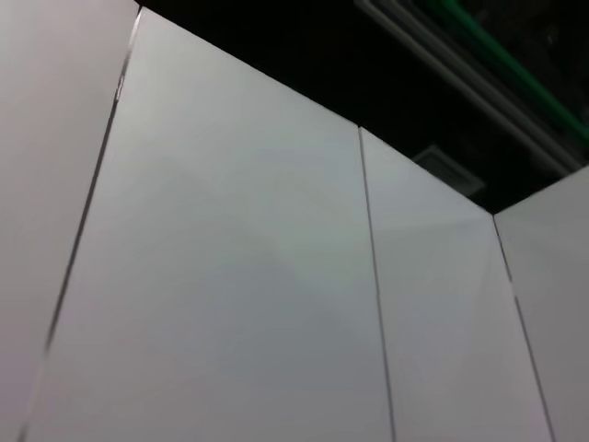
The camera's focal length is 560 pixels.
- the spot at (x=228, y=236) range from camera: 64.7cm.
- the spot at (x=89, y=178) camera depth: 56.9cm.
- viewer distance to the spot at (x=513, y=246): 110.4cm.
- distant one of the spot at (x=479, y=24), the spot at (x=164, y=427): The spot at (x=479, y=24).
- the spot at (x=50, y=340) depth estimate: 46.2cm.
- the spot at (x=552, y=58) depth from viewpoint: 291.3cm.
